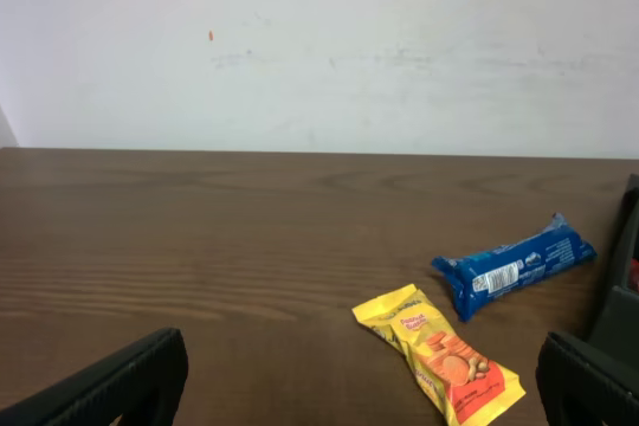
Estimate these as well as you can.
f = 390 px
The horizontal offset in the image from the tool tip to the blue packet seen at [491, 272] is 111 mm right.
From the lens, the blue packet seen at [491, 272] is about 319 mm away.
